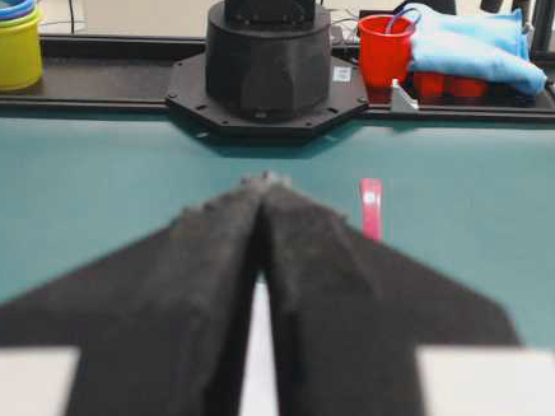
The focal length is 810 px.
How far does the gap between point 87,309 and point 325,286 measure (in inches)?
0.81

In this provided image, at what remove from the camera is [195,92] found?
2.528ft

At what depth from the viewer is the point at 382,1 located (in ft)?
4.266

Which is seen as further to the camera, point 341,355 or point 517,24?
point 517,24

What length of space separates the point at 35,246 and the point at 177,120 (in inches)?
8.61

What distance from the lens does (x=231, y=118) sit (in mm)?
734

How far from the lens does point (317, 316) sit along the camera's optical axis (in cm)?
6.7

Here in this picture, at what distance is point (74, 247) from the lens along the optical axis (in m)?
0.594

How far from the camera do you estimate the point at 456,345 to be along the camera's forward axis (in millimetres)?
64

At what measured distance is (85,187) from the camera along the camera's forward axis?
2.180 ft

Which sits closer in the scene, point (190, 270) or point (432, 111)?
point (190, 270)

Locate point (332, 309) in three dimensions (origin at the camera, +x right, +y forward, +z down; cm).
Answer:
(0.5, 6.8, 0.8)

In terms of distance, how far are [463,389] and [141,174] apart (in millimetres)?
640

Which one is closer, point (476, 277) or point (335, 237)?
point (335, 237)

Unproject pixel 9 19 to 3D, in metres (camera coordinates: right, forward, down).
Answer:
(-0.257, 0.762, -0.180)

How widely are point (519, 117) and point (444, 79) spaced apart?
85 mm

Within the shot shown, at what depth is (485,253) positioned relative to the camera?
24.69 inches
